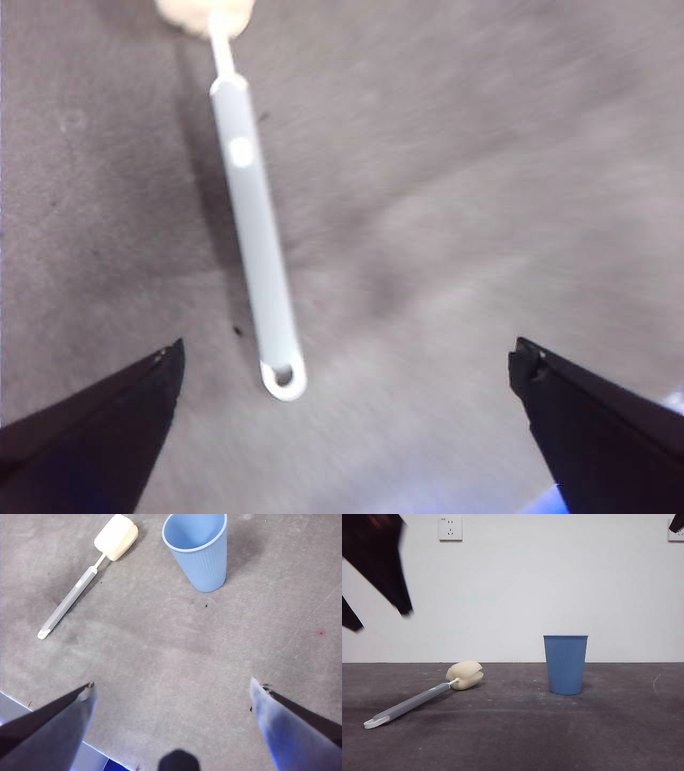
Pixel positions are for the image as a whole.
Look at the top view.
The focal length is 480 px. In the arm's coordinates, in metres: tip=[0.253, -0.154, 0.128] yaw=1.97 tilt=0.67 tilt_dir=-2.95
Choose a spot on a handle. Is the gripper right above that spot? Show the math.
Handle: pixel (255, 247)
Where the gripper would land: (312, 378)
Error right in the picture ≈ -0.031 m
Error up in the picture ≈ 0.064 m
Picture right, in the arm's axes = (cos(yaw), sin(yaw)) = (cos(1.97), sin(1.97)) = (-0.389, 0.921)
Picture up, in the arm's axes = (-sin(yaw), cos(yaw)) = (-0.921, -0.389)
Move = error right · picture right + error up · picture up = -0.031 · (-0.389, 0.921) + 0.064 · (-0.921, -0.389) = (-0.047, -0.053) m
Goal = tip + move = (0.253, -0.154) + (-0.047, -0.053) = (0.206, -0.207) m
Length of the move = √((-0.047)² + (-0.053)²) = 0.071 m
Lined up (within 0.02 m)? 0.071 ≥ 0.02, so no
